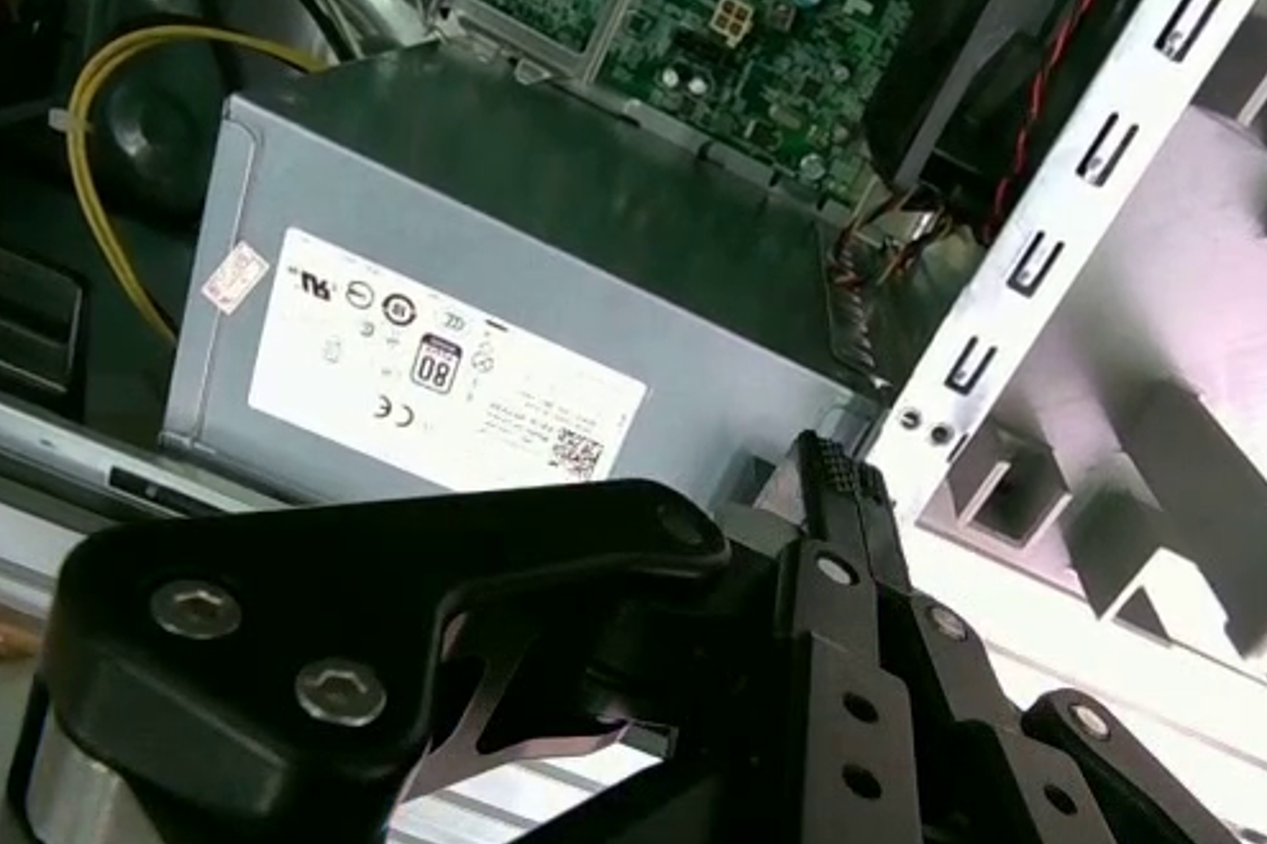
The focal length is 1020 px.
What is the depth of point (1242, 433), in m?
0.378
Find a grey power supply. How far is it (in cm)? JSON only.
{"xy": [469, 285], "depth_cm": 20.4}
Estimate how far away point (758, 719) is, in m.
0.098
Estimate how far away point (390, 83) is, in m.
0.237
